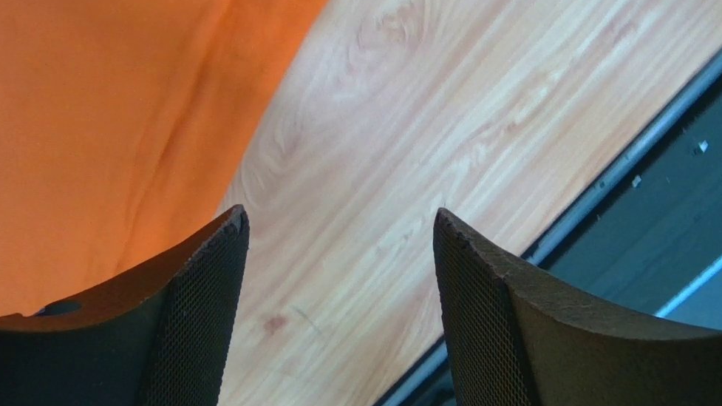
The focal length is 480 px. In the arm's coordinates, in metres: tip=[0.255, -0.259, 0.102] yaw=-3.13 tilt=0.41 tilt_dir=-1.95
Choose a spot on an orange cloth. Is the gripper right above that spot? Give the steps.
Orange cloth: at (51, 73)
Spot straight below the gripper: (309, 102)
Offset right in the image ≈ -0.108 m
Offset up in the image ≈ 0.023 m
Image right, in the arm's axes = (cos(yaw), sin(yaw)) = (cos(-3.13), sin(-3.13)) = (-1.000, -0.012)
Image up, in the arm's axes = (-sin(yaw), cos(yaw)) = (0.012, -1.000)
Move = offset right × image right + offset up × image up = -0.108 × (-1.000, -0.012) + 0.023 × (0.012, -1.000) = (0.108, -0.022) m
Target = tip + move = (0.255, -0.259) + (0.108, -0.022) = (0.363, -0.281) m
Length of the move = √(0.108² + (-0.022)²) = 0.110 m
Lined up (within 0.02 m)? 0.110 ≥ 0.02, so no
